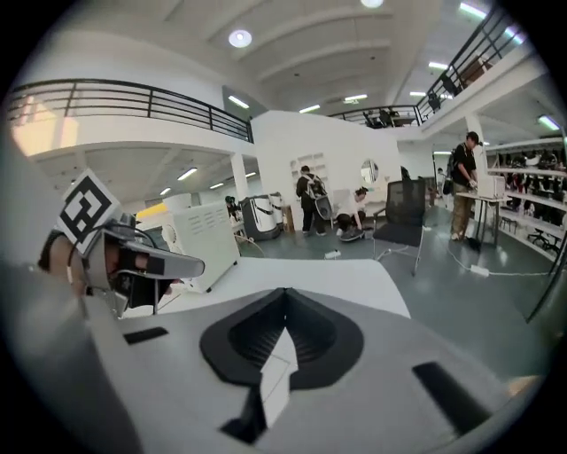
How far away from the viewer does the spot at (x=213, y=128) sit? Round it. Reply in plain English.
Seen from the camera, the spot at (x=213, y=128) lies at a depth of 9 ft.
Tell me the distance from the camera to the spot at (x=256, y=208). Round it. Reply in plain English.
The camera sees the spot at (x=256, y=208) at a depth of 10 ft.
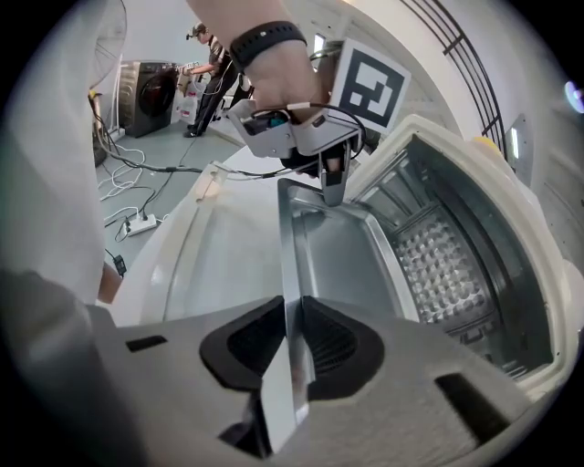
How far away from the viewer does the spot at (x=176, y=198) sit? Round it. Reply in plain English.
Seen from the camera, the spot at (x=176, y=198) lies at a depth of 3 ft.
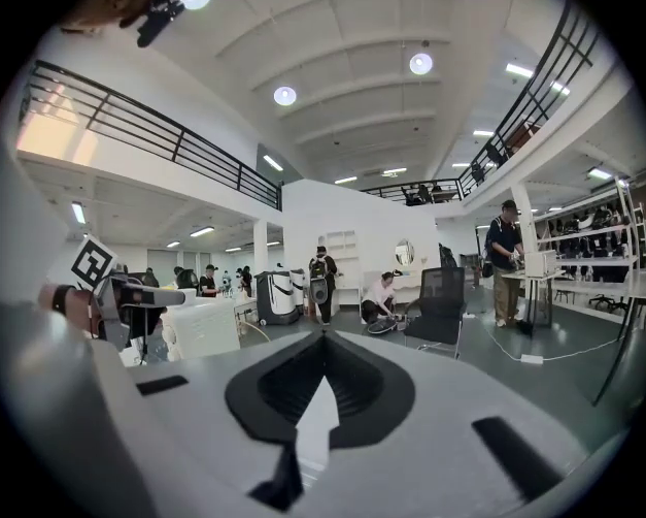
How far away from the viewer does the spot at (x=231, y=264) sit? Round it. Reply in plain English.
Seen from the camera, the spot at (x=231, y=264) lies at a depth of 20 ft.
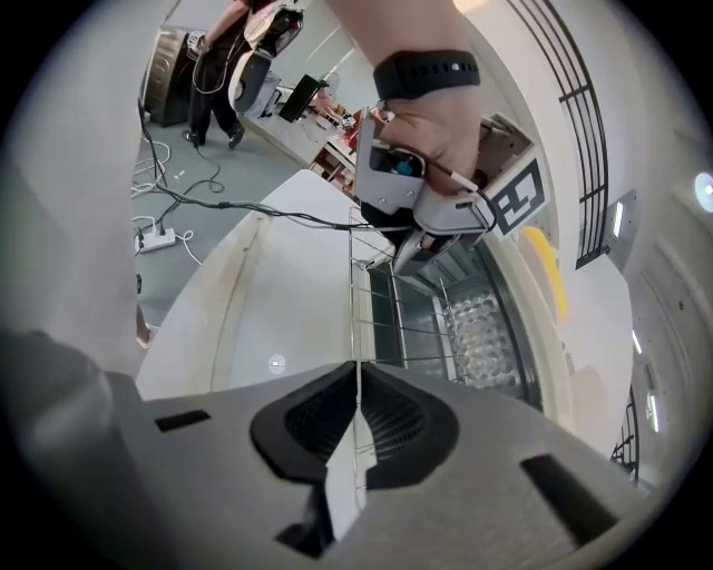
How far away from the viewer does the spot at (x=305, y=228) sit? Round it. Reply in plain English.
Seen from the camera, the spot at (x=305, y=228) lies at a depth of 1 ft.
